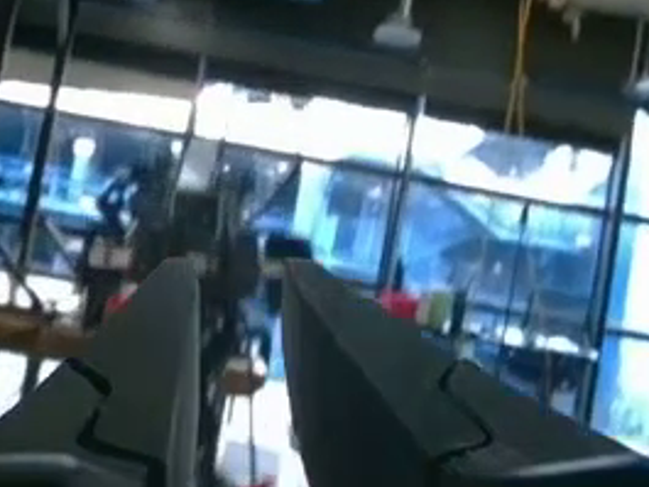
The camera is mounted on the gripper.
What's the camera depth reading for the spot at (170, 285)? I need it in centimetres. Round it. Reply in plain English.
It's about 10 cm away.
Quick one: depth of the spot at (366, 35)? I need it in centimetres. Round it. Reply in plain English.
Approximately 437 cm.
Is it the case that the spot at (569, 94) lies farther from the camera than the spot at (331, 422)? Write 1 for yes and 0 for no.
1
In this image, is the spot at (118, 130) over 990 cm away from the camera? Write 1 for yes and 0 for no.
0
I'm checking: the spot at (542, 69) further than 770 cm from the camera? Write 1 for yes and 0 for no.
0
